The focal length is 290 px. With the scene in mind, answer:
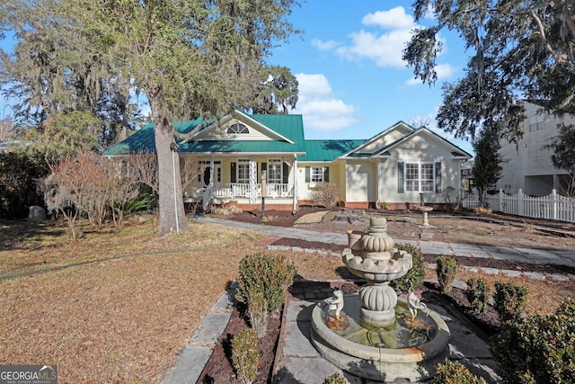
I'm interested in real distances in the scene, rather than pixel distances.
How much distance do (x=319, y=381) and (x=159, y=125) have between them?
28.3 ft

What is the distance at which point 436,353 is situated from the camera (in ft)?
9.09

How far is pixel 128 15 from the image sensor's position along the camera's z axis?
784 cm

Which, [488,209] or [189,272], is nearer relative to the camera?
[189,272]

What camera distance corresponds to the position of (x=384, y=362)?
267 centimetres

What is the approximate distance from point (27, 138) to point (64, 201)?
1322cm

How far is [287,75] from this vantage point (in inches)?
1314

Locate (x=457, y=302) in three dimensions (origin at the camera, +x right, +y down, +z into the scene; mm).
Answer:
(2556, 1659, 4285)

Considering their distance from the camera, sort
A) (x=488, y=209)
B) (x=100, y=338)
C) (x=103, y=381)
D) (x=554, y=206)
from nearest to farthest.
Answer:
(x=103, y=381) < (x=100, y=338) < (x=554, y=206) < (x=488, y=209)

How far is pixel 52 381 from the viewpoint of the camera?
2.66m

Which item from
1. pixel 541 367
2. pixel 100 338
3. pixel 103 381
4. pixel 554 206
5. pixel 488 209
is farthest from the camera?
pixel 488 209

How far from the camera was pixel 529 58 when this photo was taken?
53.8ft

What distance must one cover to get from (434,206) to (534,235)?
689 cm

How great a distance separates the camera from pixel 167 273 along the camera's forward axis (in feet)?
18.1

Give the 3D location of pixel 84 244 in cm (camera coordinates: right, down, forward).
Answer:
(-575, 147, 807)

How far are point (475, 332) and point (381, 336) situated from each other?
4.40 feet

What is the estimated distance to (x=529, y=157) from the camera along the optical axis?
70.8ft

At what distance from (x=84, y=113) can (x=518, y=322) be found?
74.6 feet

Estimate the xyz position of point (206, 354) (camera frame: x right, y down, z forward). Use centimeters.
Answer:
(-85, 171, 299)

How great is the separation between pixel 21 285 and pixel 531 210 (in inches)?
738

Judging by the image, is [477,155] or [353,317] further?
[477,155]

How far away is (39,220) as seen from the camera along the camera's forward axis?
12.6 metres
